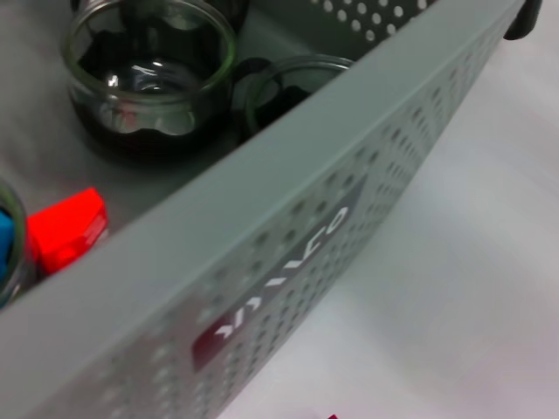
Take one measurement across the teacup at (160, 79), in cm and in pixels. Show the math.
Physical span ≈ 6.7 cm
Opposite edges: (69, 79), (231, 79)
Span in pixels = 231 - 69 = 162 px
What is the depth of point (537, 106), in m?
0.326
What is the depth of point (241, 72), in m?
0.249
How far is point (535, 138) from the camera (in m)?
0.310
